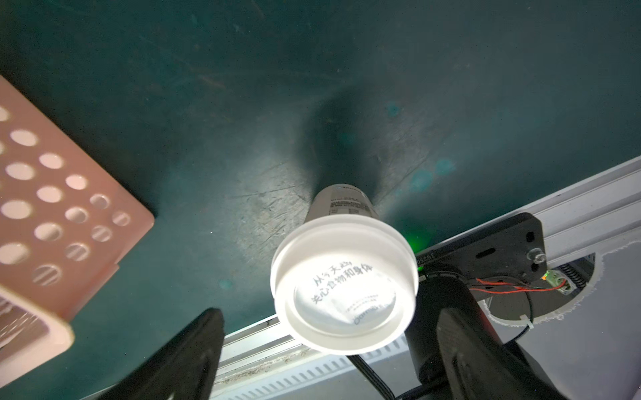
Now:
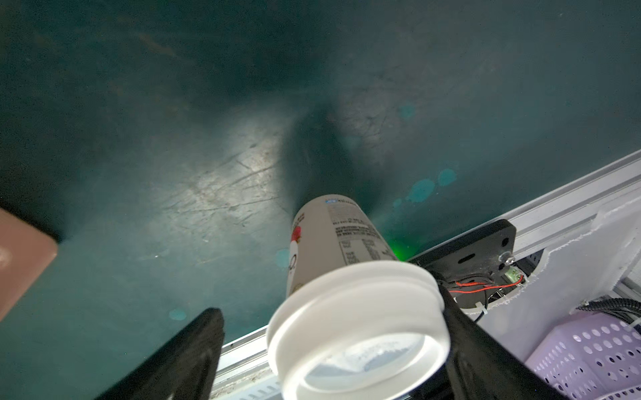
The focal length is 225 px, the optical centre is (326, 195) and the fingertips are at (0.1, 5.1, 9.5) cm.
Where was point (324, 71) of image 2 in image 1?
[319, 86]
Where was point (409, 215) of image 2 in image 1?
[415, 205]
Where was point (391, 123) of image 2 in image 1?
[381, 121]
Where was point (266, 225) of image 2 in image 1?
[288, 210]
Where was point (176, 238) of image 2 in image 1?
[224, 218]
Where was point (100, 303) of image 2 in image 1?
[176, 267]
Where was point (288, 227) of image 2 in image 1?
[305, 211]
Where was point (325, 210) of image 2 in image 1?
[329, 193]
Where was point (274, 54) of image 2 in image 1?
[282, 79]
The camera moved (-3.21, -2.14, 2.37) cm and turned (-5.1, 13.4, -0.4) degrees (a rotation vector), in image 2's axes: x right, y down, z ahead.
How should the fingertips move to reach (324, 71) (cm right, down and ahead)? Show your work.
Same point in image 1: (319, 86)
Lens distortion: small
With the camera's turn undone = (319, 86) rotated by (5.1, -13.4, 0.4) degrees = (264, 55)
Shift in x = 264 − 324 = -60 px
Pixels from centre = 264 − 326 = -62 px
Depth = (focal length × move right − pixels from centre × move ahead) ÷ shift = (225 × (-3.21) − (-62) × 2.37) ÷ (-60) = (-722.25 − (-146.94)) ÷ (-60) = -575.31 ÷ (-60) = 9.6 cm
Right of the camera ≈ -0.1 cm
Down from the camera ≈ -4.9 cm
From the fingertips = (right, down, depth) − fingertips = (-0.1, -4.9, 9.6) − (0.1, 5.1, 9.5) = (-0.2, -10.0, 0.1) cm
Between the fingers? no
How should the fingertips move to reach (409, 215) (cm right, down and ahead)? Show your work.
Same point in image 1: (415, 205)
Lens distortion: small
With the camera's turn undone = (415, 205) rotated by (5.1, -13.4, 0.4) degrees = (358, 185)
Shift in x = 358 − 409 = -51 px
Pixels from centre = 358 − 326 = 32 px
Depth = (focal length × move right − pixels from centre × move ahead) ÷ shift = (225 × (-3.21) − 32 × 2.37) ÷ (-51) = (-722.25 − 75.84) ÷ (-51) = -798.09 ÷ (-51) = 15.6 cm
Right of the camera = (x − centre x) × depth ÷ focal length = (409 − 326) × 15.6 ÷ 225 = 5.8 cm
Down from the camera = (y − centre y) × depth ÷ focal length = (215 − 195) × 15.6 ÷ 225 = 1.4 cm
From the fingertips = (right, down, depth) − fingertips = (5.8, 1.4, 15.6) − (0.1, 5.1, 9.5) = (5.7, -3.7, 6.1) cm
Between the fingers? no
